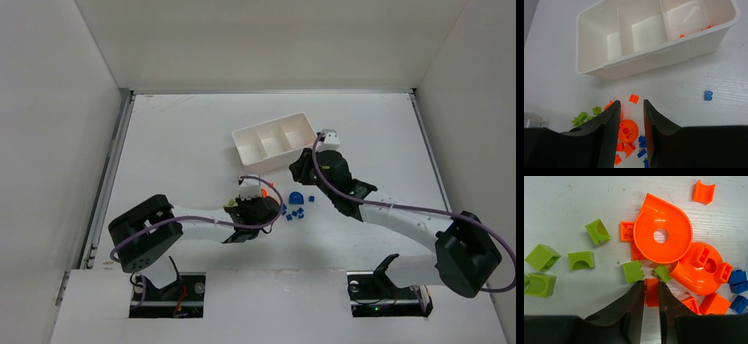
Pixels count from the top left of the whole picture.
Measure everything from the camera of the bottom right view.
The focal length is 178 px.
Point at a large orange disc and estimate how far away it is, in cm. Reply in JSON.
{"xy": [671, 222], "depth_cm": 14.6}
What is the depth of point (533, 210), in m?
0.140
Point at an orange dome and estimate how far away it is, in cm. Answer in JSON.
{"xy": [702, 268], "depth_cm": 14.4}
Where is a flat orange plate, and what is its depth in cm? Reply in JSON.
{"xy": [627, 231], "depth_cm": 14.8}
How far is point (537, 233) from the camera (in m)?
0.140
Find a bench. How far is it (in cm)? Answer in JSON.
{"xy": [569, 182], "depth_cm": 14.4}
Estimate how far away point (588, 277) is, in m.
0.148
